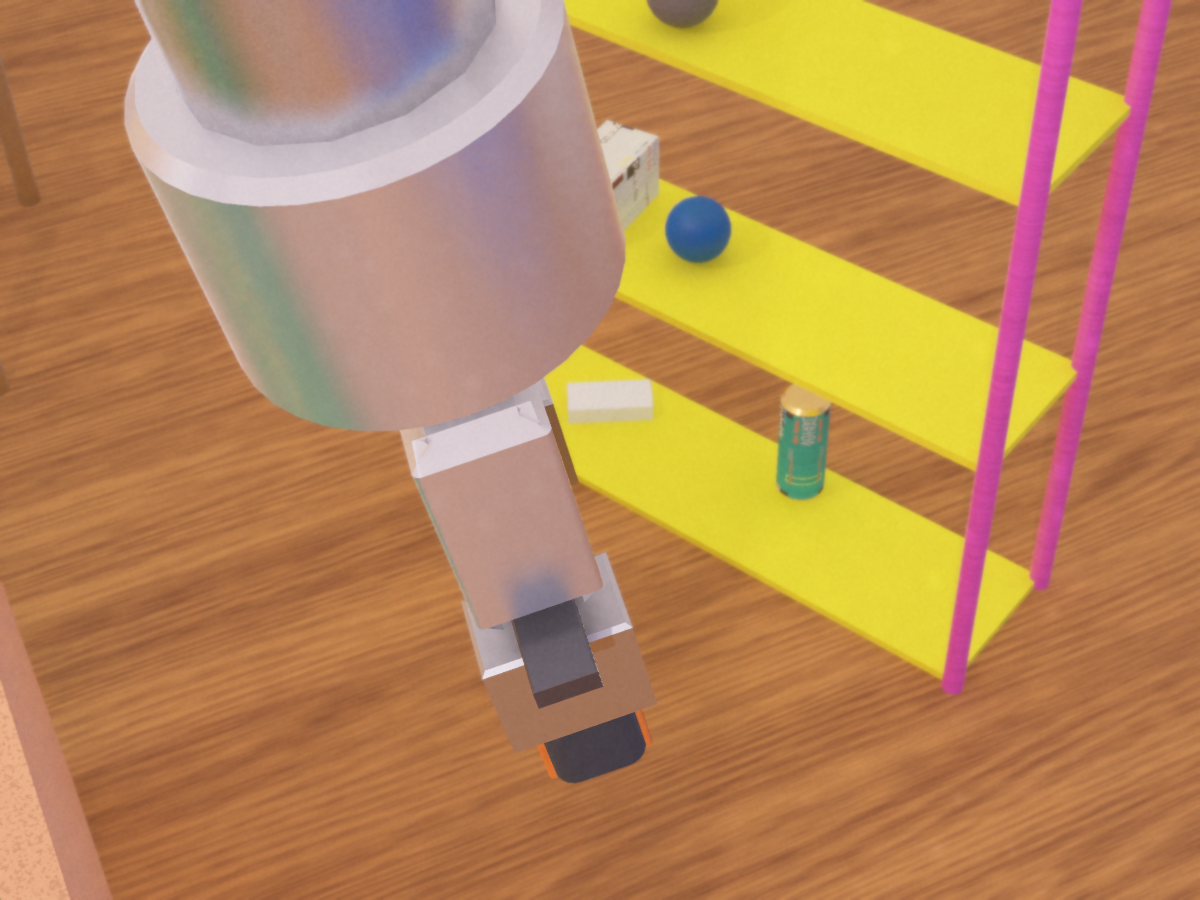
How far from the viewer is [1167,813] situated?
1.780m

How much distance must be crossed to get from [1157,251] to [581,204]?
7.225 ft

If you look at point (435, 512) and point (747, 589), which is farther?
point (747, 589)

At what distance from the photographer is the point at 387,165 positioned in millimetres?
283

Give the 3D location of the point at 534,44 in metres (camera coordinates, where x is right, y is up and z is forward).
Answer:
(-0.010, 0.063, 0.295)

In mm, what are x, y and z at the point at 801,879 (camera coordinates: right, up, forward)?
(185, -394, 1737)

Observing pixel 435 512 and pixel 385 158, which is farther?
pixel 435 512

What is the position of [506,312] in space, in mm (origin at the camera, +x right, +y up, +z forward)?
(-15, 22, 310)

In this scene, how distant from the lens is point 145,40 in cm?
280.4

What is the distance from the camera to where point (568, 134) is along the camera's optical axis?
0.305m

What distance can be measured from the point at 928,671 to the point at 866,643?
0.070 metres

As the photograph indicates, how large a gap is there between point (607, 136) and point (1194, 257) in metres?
0.862

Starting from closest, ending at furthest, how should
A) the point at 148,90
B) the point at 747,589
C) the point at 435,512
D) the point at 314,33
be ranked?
the point at 314,33
the point at 148,90
the point at 435,512
the point at 747,589

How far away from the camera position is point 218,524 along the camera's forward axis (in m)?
2.081

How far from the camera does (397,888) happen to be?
1.740 meters

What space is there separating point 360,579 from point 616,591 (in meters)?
1.671

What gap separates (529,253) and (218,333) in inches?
81.24

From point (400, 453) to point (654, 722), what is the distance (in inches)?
18.89

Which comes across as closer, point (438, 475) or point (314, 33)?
point (314, 33)

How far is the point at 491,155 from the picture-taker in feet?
0.951

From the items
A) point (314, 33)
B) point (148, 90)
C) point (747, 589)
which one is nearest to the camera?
point (314, 33)

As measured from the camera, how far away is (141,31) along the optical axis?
2.823 m

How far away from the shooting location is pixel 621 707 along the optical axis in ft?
1.252
